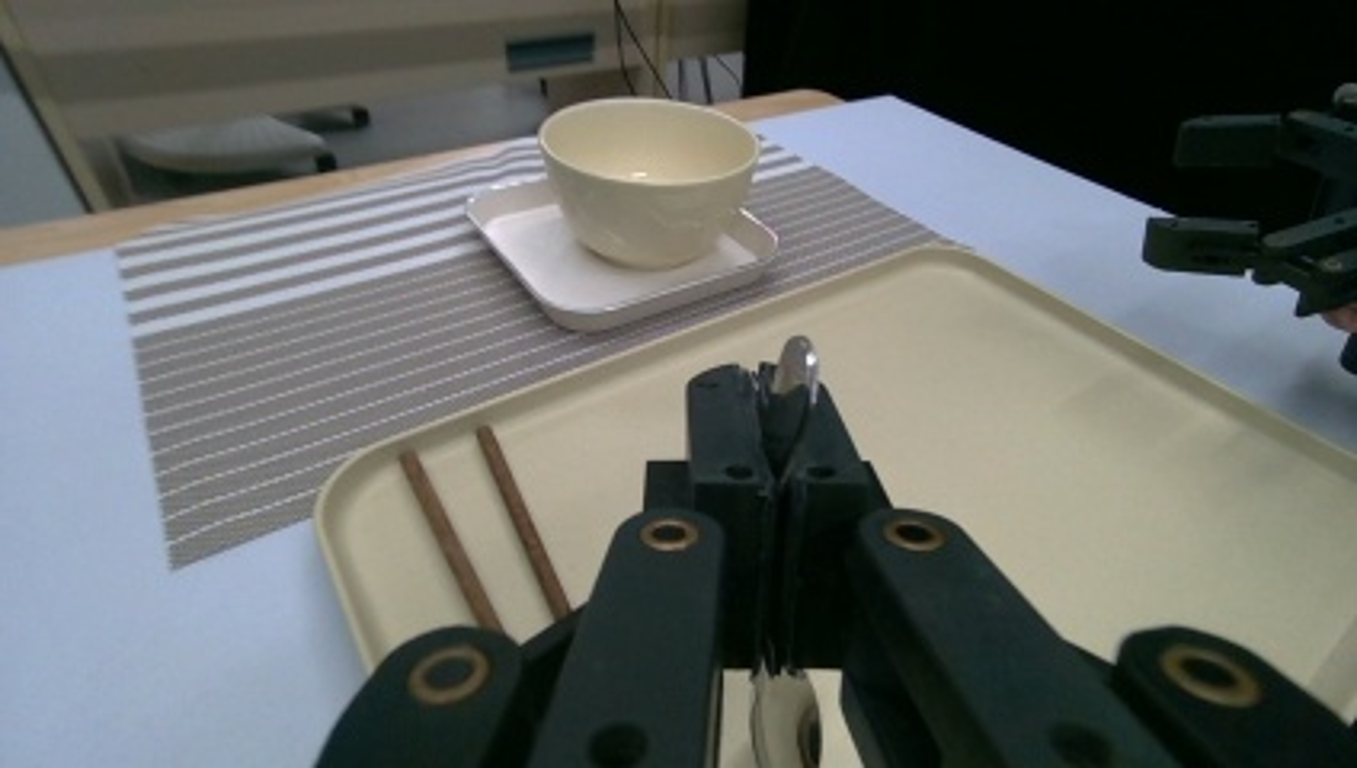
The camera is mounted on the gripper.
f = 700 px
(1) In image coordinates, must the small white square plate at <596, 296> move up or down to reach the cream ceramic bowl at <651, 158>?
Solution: up
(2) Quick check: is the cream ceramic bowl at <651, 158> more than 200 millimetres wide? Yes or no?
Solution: no
